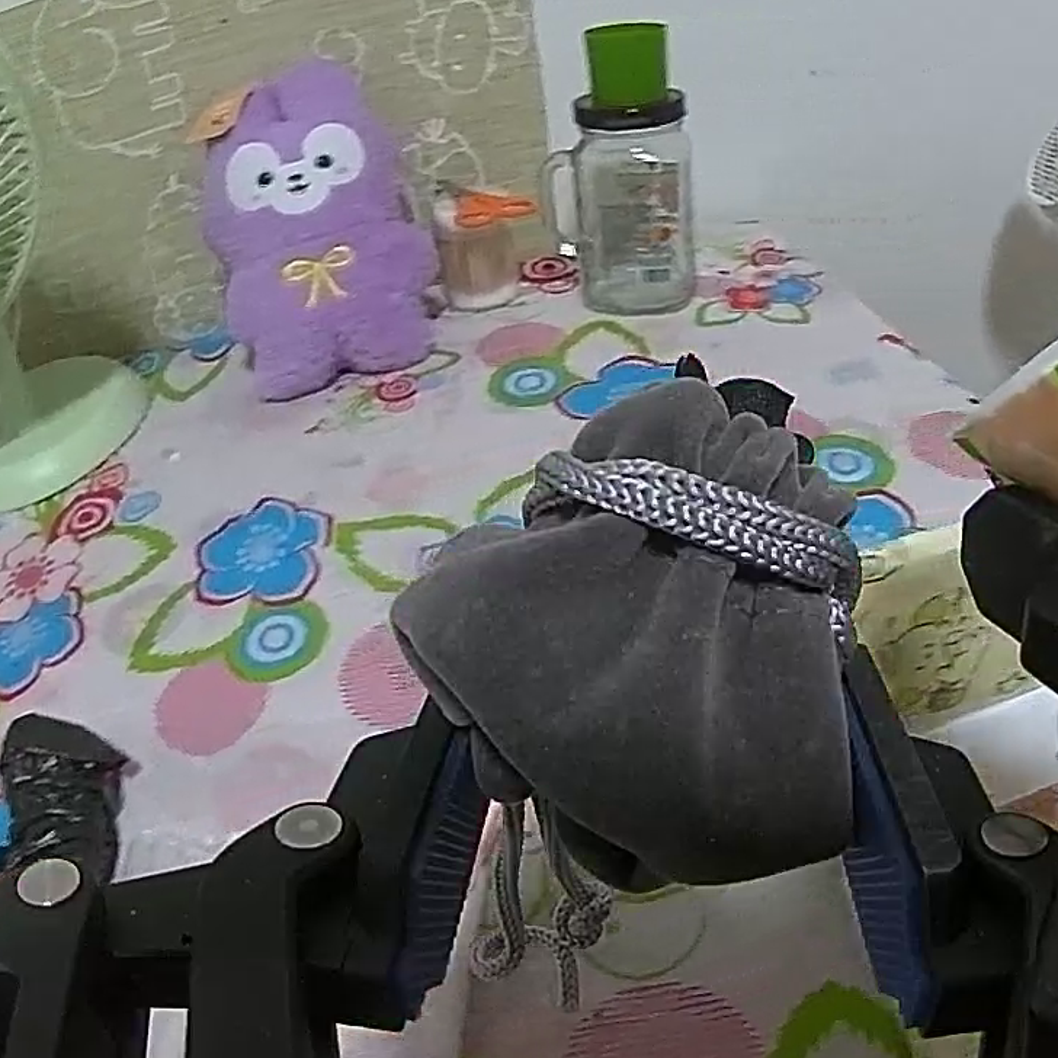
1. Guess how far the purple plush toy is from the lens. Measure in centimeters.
50.8 centimeters
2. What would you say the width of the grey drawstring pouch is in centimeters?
4.5 centimeters
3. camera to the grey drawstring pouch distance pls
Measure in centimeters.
8.8 centimeters
